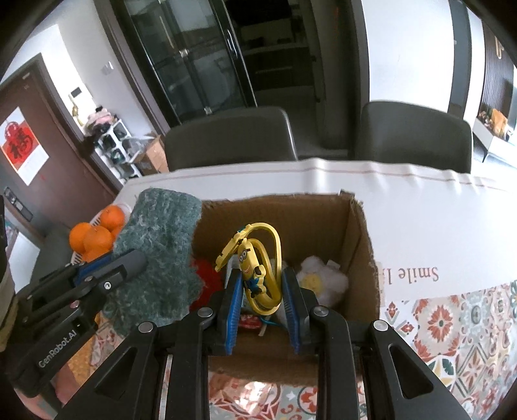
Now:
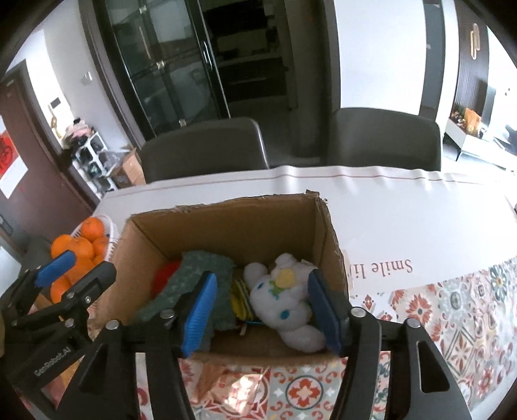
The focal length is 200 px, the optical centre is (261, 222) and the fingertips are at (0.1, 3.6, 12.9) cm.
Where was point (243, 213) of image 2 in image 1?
[271, 211]
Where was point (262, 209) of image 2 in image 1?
[292, 208]
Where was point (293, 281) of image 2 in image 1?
[320, 288]
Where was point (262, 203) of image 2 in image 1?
[292, 201]
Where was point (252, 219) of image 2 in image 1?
[281, 218]
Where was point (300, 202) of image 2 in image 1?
[334, 202]
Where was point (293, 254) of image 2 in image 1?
[320, 257]
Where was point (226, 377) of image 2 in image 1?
[240, 378]
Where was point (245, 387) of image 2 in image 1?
[257, 389]
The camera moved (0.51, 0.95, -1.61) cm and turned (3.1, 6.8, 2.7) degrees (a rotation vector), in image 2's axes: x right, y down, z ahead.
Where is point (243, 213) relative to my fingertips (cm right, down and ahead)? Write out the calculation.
In image 1: (271, 211)
Lens distortion: small
With the camera's turn undone = (271, 211) rotated by (-3.1, -6.8, -2.7) degrees = (247, 222)
Parallax in y = 222 − 213 = 9 px, too small to triangulate
Depth ≈ 20.7 cm
Right of the camera = (x − centre x) × depth / focal length = (243 − 261) × 20.7 / 200 = -1.9 cm
Down from the camera = (y − centre y) × depth / focal length = (213 − 222) × 20.7 / 200 = -0.9 cm
From the fingertips = (right, down, depth) − fingertips = (-1.9, -0.9, 20.7) − (0.1, 3.6, 12.9) = (-2.0, -4.5, 7.8) cm
Between the fingers? no
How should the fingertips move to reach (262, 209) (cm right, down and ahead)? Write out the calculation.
In image 1: (292, 208)
Lens distortion: small
With the camera's turn undone = (292, 208) rotated by (-3.1, -6.8, -2.7) degrees = (268, 218)
Parallax in y = 218 − 209 = 9 px, too small to triangulate
Depth ≈ 20.2 cm
Right of the camera = (x − centre x) × depth / focal length = (262 − 261) × 20.2 / 200 = 0.1 cm
Down from the camera = (y − centre y) × depth / focal length = (209 − 222) × 20.2 / 200 = -1.3 cm
From the fingertips = (right, down, depth) − fingertips = (0.1, -1.3, 20.2) − (0.1, 3.6, 12.9) = (0.0, -4.9, 7.3) cm
Between the fingers? no
